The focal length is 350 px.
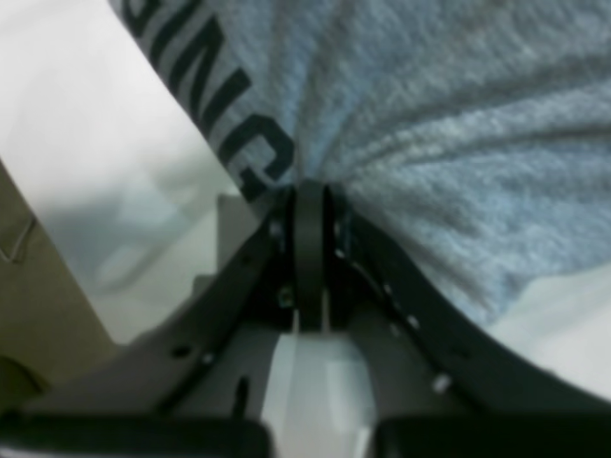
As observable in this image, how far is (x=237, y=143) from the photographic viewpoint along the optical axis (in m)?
0.12

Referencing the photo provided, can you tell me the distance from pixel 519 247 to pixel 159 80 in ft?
0.45

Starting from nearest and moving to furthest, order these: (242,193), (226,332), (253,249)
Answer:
(226,332)
(253,249)
(242,193)

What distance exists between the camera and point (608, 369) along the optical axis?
10.0 centimetres

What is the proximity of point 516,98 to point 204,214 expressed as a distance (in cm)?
11.0

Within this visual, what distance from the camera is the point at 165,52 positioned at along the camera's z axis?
0.426 feet

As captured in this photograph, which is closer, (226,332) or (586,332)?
(226,332)

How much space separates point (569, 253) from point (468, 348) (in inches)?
2.58

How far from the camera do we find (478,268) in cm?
9.9

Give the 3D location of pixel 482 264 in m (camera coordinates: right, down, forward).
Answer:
(0.053, 0.011, 0.099)

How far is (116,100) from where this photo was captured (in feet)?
0.46

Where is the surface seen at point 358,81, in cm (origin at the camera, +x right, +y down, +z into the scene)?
(1.7, -4.5, 10.6)

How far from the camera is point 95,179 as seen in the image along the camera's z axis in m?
0.14

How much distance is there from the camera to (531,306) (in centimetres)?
10.3

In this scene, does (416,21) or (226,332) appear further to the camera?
(416,21)

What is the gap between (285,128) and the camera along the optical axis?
0.11 m

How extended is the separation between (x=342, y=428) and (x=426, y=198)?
0.288 feet

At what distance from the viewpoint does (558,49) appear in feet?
0.29

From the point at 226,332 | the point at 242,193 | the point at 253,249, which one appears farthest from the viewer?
the point at 242,193

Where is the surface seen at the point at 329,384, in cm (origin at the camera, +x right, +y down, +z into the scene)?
(0.9, 5.6, 12.5)

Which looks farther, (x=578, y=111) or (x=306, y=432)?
(x=306, y=432)

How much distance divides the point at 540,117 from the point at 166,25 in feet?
0.42
